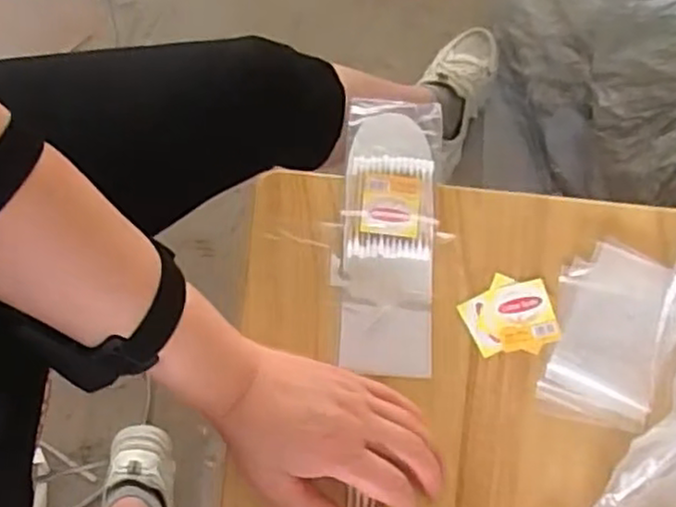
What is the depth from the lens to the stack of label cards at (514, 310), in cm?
47.1
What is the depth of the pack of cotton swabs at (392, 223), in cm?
48.5
